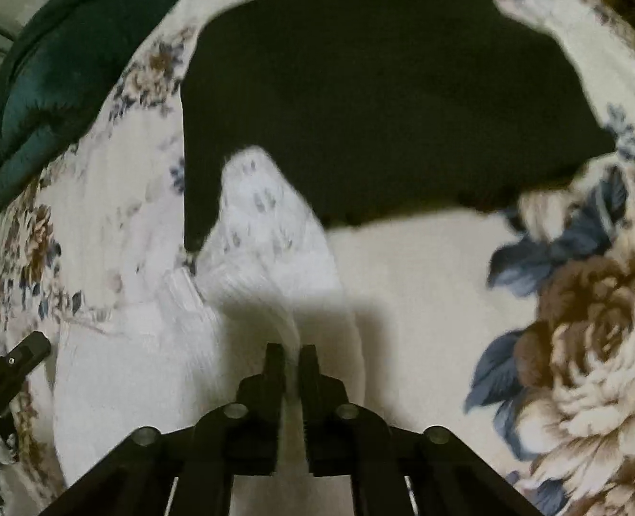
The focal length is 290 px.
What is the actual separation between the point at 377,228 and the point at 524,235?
0.093 m

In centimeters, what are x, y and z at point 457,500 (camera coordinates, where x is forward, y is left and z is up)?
(4.4, -3.4, -5.4)

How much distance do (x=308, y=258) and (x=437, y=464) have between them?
0.347 feet

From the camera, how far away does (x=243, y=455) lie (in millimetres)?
64

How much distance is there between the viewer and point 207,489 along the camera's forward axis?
46 millimetres

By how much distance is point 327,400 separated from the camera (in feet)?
0.285

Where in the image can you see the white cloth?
(253, 250)

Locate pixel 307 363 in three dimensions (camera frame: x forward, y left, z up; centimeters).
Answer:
(10.8, 0.3, -4.0)

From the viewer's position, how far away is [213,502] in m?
0.043

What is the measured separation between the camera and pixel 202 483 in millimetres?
47

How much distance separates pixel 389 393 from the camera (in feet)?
0.490

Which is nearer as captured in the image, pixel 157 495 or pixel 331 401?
pixel 157 495

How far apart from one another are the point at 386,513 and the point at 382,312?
0.122 meters

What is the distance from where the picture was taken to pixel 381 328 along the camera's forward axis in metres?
0.159

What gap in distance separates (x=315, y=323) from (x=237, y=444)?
0.250 feet

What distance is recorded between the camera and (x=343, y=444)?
71mm

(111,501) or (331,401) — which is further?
(331,401)

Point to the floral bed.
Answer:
(578, 336)

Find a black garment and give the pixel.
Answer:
(378,97)
